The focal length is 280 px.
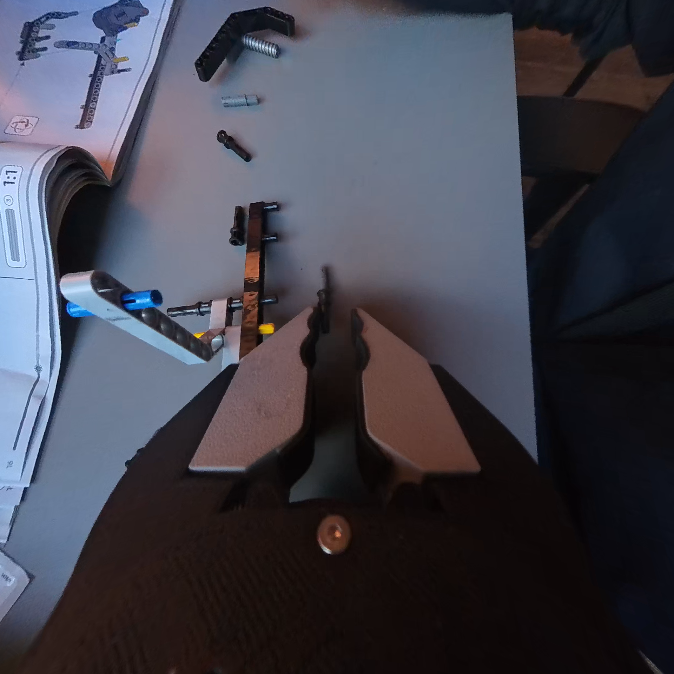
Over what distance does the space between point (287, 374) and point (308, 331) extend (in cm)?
2.5

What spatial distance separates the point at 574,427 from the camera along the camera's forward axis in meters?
0.16

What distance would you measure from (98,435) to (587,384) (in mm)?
258

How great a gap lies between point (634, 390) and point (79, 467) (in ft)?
0.89

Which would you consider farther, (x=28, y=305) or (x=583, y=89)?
(x=583, y=89)

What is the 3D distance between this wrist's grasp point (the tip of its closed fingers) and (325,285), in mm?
17

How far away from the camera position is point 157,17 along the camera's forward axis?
203 millimetres

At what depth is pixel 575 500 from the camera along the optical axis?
157mm

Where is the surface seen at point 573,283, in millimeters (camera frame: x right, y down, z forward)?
(152, -34, 182)

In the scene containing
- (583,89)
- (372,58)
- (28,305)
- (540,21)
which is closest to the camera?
(28,305)

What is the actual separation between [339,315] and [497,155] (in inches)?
6.08

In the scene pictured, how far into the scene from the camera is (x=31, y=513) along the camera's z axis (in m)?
0.13

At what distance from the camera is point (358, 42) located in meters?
0.21

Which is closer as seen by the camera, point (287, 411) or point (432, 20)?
point (287, 411)

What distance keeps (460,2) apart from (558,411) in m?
0.31

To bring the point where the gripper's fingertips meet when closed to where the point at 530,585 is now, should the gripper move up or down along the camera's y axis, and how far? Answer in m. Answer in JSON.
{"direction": "down", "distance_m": 0.054}

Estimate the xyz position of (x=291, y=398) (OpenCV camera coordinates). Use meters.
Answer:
(-0.013, 0.018, 0.082)

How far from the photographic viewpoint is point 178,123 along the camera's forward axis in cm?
18.5

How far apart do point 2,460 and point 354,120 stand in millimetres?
270

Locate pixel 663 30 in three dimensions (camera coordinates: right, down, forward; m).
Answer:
(0.231, -0.217, 0.200)

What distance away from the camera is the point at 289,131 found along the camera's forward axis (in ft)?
0.61

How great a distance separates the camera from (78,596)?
46 millimetres

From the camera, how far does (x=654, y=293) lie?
0.464 feet

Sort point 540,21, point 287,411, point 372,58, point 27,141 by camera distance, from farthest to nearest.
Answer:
point 540,21 → point 372,58 → point 27,141 → point 287,411

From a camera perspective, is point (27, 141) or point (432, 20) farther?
point (432, 20)

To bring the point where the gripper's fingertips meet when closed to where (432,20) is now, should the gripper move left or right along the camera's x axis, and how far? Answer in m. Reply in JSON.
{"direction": "right", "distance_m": 0.074}

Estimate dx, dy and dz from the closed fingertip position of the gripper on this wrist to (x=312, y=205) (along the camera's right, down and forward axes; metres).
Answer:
(-0.015, -0.066, 0.022)
